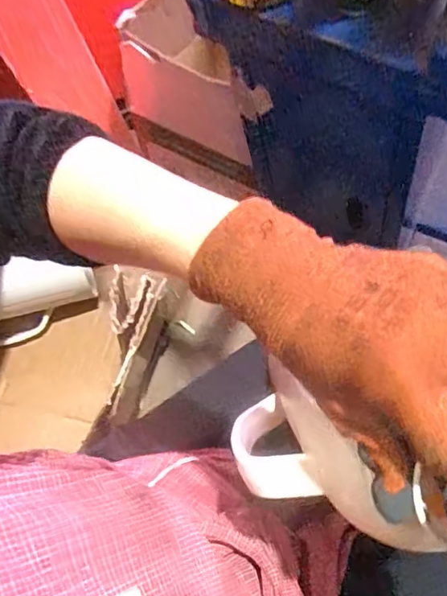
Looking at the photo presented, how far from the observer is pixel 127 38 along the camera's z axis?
883 millimetres

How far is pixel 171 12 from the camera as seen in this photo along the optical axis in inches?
39.75

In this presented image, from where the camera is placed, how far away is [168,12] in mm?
1011

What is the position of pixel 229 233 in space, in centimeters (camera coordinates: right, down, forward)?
(0.5, -2.3, 22.2)

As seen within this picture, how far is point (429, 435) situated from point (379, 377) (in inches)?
1.08

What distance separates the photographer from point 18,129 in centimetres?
27.9

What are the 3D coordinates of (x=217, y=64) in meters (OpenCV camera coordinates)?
(0.005, -0.400, 1.042)

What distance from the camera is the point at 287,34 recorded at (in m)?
0.58

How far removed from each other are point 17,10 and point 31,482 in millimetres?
661

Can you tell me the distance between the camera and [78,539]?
23.7cm

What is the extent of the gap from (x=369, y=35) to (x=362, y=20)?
14mm

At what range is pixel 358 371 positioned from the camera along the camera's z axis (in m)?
0.18

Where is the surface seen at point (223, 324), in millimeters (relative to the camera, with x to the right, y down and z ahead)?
(9, 56, 983)

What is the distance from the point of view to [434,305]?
181 millimetres

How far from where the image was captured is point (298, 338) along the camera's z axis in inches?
7.78
